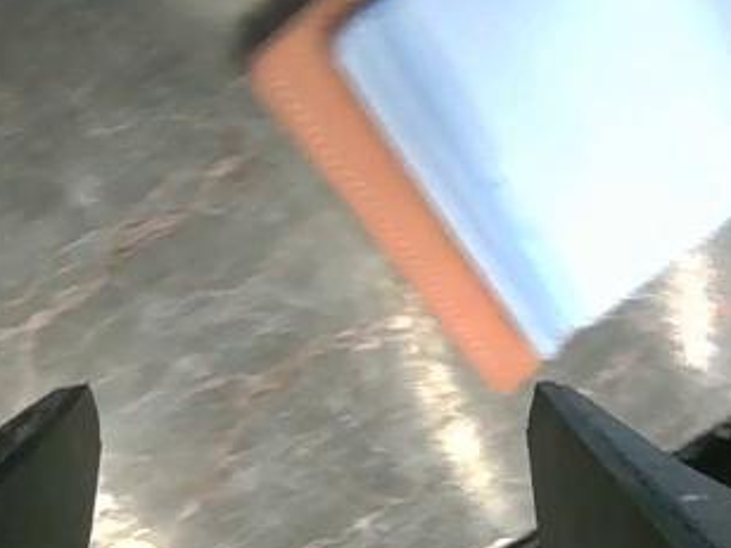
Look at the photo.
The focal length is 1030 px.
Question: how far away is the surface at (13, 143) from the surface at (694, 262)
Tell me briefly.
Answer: About 157 mm.

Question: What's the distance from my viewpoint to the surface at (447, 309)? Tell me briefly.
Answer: Roughly 210 mm.

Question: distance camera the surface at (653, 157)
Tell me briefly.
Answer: Somewhere near 204 mm.

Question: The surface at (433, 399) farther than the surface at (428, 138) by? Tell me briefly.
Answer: Depth difference is 52 mm.

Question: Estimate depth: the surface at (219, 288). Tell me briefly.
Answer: I'd estimate 192 mm.

